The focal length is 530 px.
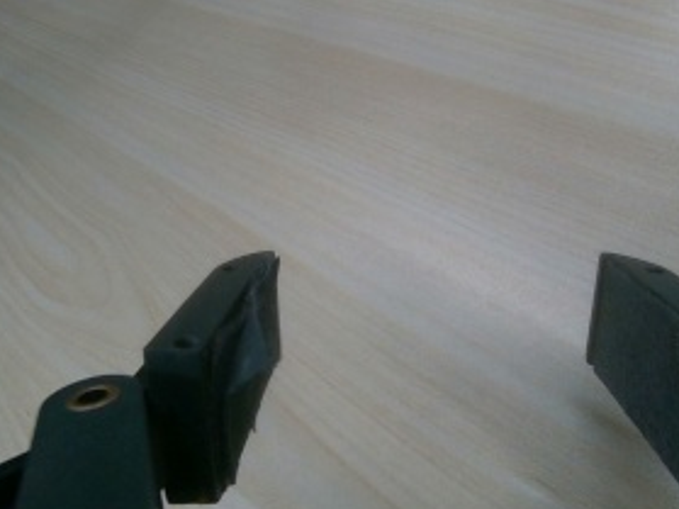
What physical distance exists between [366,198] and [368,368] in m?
0.06

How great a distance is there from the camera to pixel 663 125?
0.14m

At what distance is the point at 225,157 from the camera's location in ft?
0.68

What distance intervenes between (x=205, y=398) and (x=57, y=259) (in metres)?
0.17

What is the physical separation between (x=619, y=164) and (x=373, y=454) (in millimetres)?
104

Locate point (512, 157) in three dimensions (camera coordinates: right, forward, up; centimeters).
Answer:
(5.3, 15.8, 3.0)

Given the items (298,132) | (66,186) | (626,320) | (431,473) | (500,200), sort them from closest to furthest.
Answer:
(626,320) → (431,473) → (500,200) → (298,132) → (66,186)

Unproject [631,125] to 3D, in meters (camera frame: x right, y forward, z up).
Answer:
(0.085, 0.147, 0.038)

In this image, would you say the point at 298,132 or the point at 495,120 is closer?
the point at 495,120

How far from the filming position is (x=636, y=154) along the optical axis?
142 millimetres

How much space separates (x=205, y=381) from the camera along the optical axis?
0.07 metres

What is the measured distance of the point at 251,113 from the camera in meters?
0.21

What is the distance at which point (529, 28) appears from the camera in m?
0.18

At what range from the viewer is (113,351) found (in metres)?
0.18

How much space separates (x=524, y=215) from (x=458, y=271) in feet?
0.08

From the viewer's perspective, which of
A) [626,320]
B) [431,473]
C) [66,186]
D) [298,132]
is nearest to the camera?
[626,320]

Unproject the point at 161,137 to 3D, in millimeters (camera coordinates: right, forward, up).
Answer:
(-74, 228, 49)

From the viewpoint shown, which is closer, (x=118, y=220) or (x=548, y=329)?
(x=548, y=329)

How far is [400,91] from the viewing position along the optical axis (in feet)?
0.62

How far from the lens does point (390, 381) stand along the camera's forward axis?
14.1cm

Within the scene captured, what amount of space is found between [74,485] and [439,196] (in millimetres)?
128

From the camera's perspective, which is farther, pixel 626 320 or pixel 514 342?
pixel 514 342

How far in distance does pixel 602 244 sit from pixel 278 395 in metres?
0.10
